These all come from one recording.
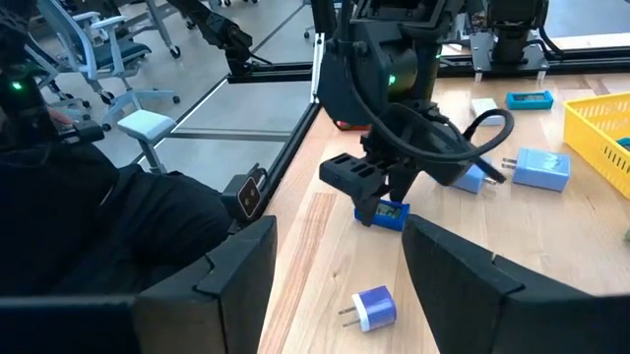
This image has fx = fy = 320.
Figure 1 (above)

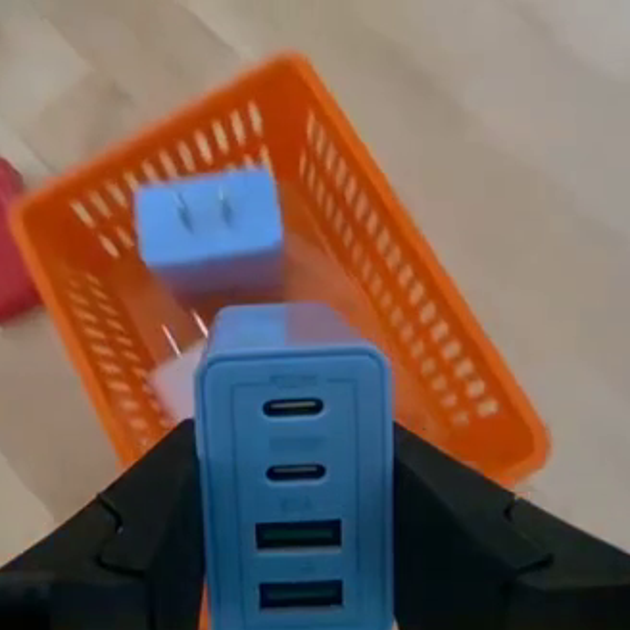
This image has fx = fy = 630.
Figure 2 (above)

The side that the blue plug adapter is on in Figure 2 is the left.
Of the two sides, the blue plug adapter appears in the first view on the right.
